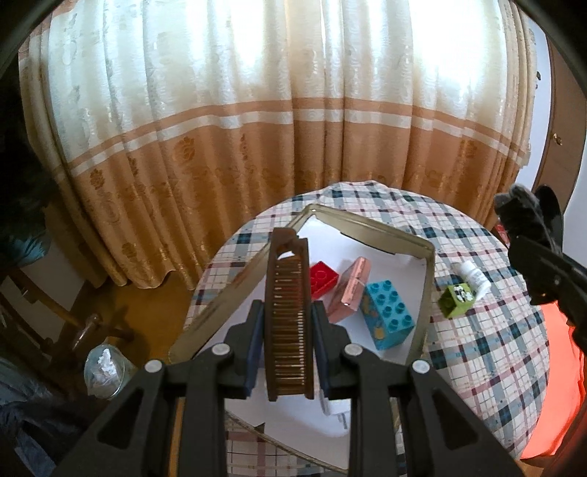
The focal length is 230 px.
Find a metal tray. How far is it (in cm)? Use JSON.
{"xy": [427, 293], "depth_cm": 21.9}
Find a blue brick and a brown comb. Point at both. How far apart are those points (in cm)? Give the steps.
Blue brick: pixel (388, 315), depth ≈ 19.2 cm
Brown comb: pixel (288, 293), depth ≈ 11.9 cm
Difference across the image ≈ 10.3 cm
Depth difference = 19.2 − 11.9 = 7.3 cm
Straight-line distance = √(difference across the image² + depth difference²) = √(10.3² + 7.3²) = 12.6 cm
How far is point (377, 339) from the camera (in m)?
0.200
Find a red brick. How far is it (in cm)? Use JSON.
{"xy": [323, 278], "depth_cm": 25.3}
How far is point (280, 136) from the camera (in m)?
0.536
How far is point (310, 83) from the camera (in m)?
0.439
